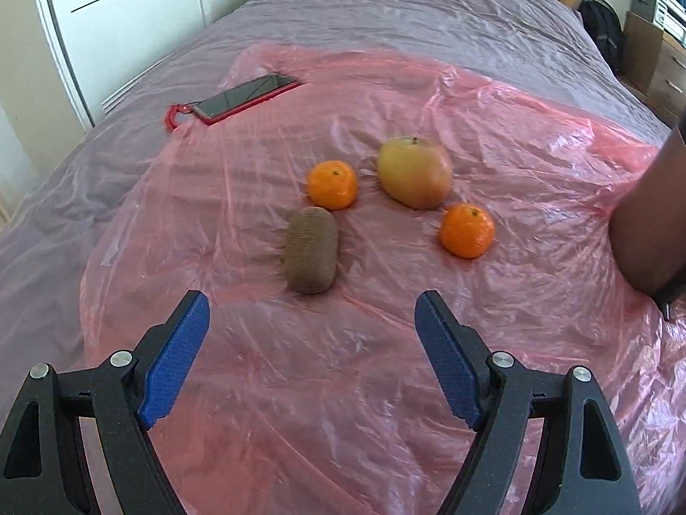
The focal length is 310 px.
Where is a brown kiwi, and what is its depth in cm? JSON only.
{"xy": [311, 257], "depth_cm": 22.3}
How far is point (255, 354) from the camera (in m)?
0.189
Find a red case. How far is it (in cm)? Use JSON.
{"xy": [246, 98], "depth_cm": 42.9}
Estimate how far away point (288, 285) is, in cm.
22.6
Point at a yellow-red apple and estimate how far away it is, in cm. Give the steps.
Location: (415, 172)
Endpoints: (414, 137), (414, 209)
Apparent size = 209 - 137 = 72 px
Physical size ≈ 6.4 cm
Depth = focal length × physical size / apparent size = 310 × 6.4 / 72 = 27.6 cm
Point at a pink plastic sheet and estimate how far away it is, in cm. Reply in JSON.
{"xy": [359, 377], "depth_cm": 17.2}
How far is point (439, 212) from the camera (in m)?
0.261
